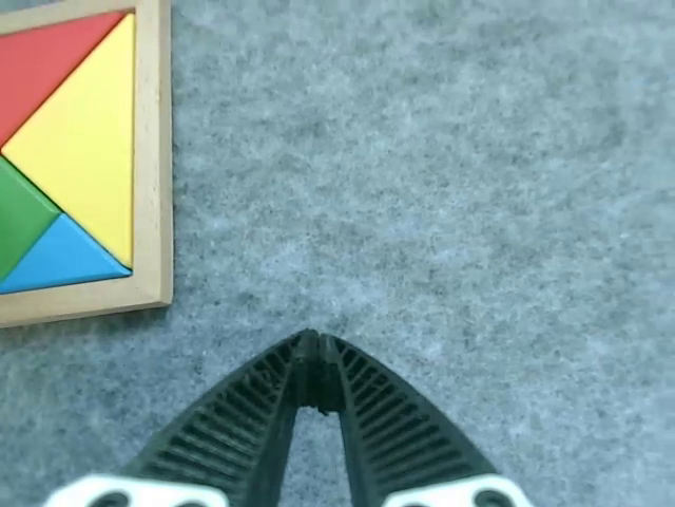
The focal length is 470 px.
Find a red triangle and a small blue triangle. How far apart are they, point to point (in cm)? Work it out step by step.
Red triangle: pixel (38, 57), depth ≈ 17.3 cm
Small blue triangle: pixel (66, 258), depth ≈ 15.3 cm
Gap across the image ≈ 7.6 cm
Depth gap = 17.3 - 15.3 = 2.0 cm
Straight-line distance = √(gap across the image² + depth gap²) = √(7.6² + 2.0²) = 7.9 cm
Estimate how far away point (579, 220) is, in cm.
14.2
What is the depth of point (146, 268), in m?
0.149
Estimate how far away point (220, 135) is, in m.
0.166
